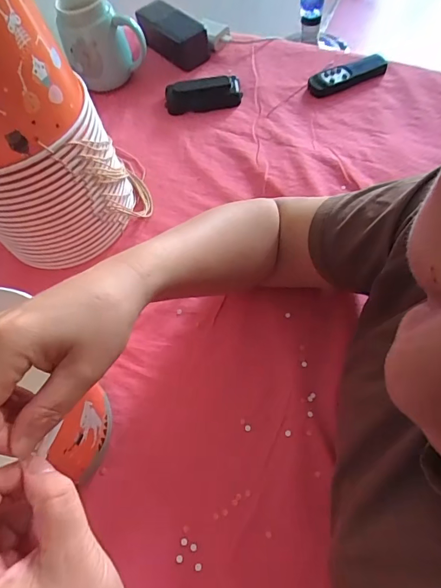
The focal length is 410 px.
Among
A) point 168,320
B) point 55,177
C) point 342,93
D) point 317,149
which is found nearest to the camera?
point 55,177

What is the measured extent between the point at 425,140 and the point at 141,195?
371mm

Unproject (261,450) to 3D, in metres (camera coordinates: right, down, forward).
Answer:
(0.036, 0.139, 0.362)

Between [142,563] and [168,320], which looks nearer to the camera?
[142,563]

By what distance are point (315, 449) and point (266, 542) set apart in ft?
0.28

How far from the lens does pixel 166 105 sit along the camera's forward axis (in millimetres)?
612

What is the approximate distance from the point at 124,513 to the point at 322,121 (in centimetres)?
52.5

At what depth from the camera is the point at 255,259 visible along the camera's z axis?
36.3cm

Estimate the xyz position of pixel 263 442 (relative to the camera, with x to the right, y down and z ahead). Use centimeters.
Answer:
(3.8, 13.3, 36.5)

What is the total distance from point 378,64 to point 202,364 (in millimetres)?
518

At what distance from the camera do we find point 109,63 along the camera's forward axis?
0.60m

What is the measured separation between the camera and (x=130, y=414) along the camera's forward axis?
38.9 centimetres

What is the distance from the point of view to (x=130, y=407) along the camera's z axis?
39.2 centimetres

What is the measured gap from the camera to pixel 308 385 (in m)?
0.38

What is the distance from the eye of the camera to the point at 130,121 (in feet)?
1.89

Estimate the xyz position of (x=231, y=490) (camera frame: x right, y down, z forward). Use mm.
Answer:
(10, 169, 350)

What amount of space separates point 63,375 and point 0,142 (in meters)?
0.22

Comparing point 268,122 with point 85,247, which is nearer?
point 85,247

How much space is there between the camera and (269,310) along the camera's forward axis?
1.393 ft

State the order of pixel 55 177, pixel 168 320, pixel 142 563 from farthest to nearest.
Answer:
pixel 168 320 → pixel 55 177 → pixel 142 563

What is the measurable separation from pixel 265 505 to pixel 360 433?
107 millimetres

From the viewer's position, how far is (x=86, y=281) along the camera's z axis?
9.45 inches
